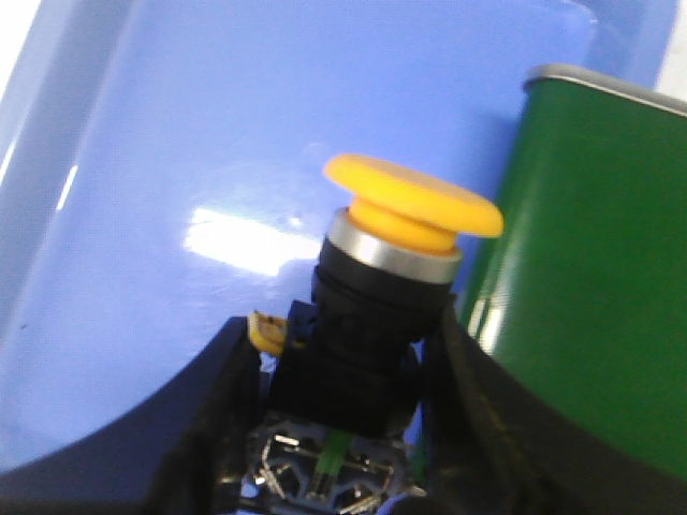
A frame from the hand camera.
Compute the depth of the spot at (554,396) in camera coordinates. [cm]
18.0 cm
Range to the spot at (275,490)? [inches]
4.4 in
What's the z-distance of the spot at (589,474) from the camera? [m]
0.065 m
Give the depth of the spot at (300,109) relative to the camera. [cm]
25.0 cm
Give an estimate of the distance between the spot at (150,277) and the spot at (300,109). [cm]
10.4 cm
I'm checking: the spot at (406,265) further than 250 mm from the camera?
nope
